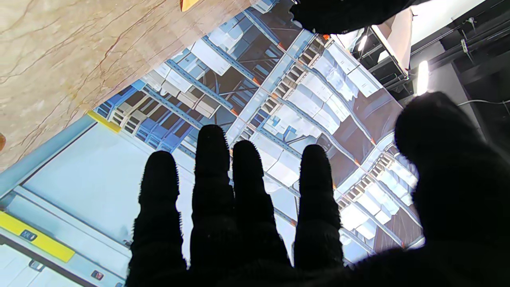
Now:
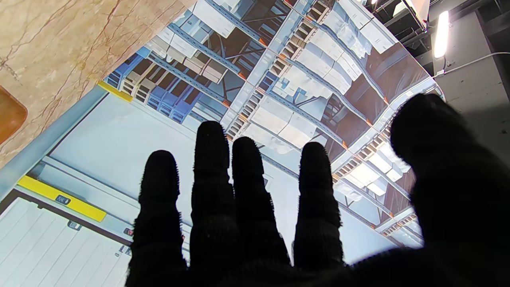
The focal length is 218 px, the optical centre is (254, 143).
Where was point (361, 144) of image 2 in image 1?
[349, 184]
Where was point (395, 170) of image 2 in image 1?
[383, 211]
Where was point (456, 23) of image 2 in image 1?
[434, 72]
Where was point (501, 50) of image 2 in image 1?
[477, 98]
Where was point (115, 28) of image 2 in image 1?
[112, 62]
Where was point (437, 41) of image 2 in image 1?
[418, 87]
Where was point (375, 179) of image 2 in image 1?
[364, 221]
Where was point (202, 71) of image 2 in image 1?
[195, 106]
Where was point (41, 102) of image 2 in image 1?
[22, 131]
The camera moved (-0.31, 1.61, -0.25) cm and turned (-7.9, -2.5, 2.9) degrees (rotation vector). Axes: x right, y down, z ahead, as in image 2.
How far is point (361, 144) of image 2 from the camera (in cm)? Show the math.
Same point in image 1: (349, 184)
Lens distortion: small
Without the rotation = (349, 184) rotated by (7.9, 2.5, -2.9) degrees = (360, 149)
Shift in y = 149 − 144 = 5 px, too small to triangulate
Depth ≈ 69.2 cm
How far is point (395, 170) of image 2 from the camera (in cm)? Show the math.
Same point in image 1: (383, 211)
Lens distortion: small
Without the rotation = (383, 211) rotated by (7.9, 2.5, -2.9) degrees = (394, 174)
Shift in y = 174 − 170 = 4 px, too small to triangulate
Depth ≈ 73.5 cm
